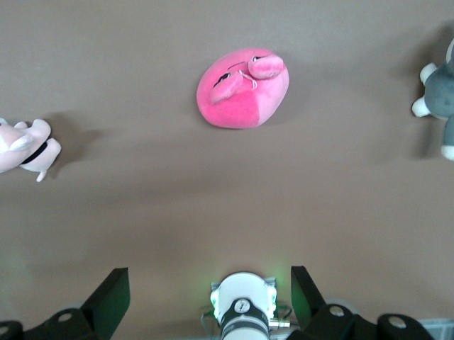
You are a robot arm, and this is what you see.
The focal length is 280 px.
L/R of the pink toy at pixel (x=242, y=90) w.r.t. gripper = right
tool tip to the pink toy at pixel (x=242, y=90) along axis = 335 mm
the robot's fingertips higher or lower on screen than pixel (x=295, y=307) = higher
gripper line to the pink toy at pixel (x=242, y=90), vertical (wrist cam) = 163 mm up
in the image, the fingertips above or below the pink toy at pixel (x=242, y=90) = below
